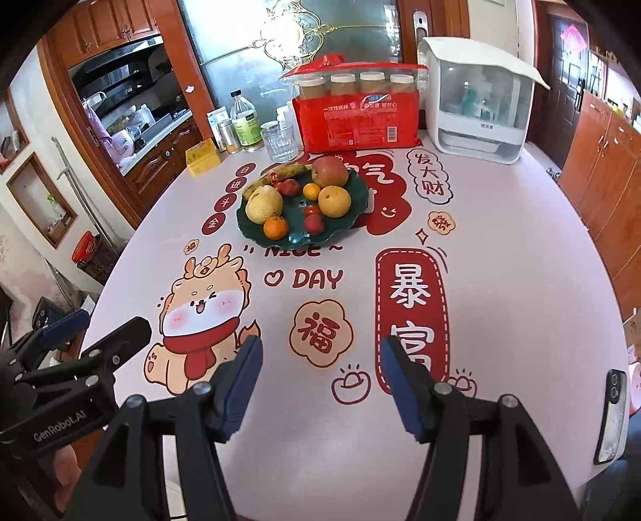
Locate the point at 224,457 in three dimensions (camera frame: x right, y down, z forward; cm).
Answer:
(-11.9, 22.2, 22.1)

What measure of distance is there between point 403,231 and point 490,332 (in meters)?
0.20

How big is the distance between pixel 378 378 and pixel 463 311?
14.2 cm

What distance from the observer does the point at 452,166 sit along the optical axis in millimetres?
456

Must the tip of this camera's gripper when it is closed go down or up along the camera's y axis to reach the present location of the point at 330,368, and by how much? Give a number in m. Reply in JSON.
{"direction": "down", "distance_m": 0.073}

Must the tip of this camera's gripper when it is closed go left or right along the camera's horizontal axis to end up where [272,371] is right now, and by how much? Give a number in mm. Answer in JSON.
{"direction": "left", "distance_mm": 62}

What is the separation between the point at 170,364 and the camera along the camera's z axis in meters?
0.30

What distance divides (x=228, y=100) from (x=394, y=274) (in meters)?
0.74

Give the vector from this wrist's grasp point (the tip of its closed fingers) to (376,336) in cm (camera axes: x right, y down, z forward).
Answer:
(6.6, 3.7, 15.6)

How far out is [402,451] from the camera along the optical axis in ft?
0.67

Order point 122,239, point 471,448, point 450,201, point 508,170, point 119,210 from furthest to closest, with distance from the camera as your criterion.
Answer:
point 122,239
point 119,210
point 508,170
point 450,201
point 471,448

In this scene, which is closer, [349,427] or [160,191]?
[349,427]

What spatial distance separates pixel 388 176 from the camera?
45.9cm

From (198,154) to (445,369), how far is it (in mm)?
812

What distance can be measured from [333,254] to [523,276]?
30.9 cm

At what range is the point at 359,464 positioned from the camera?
20.3 cm

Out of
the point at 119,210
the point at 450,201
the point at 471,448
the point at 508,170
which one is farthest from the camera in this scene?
the point at 119,210

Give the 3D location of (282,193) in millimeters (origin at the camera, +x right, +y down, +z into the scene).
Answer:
(-77, -161, 457)

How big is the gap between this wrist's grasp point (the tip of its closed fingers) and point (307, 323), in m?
0.18

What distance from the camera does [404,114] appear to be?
44.1 centimetres

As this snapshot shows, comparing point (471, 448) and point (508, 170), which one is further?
point (508, 170)

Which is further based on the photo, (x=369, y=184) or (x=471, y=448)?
(x=369, y=184)

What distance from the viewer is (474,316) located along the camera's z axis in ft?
0.90

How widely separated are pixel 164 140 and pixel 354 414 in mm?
1846

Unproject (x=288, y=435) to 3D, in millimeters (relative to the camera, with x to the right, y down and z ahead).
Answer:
(-37, 181, 234)

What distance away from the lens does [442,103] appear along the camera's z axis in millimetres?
390

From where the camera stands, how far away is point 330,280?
1.122 feet
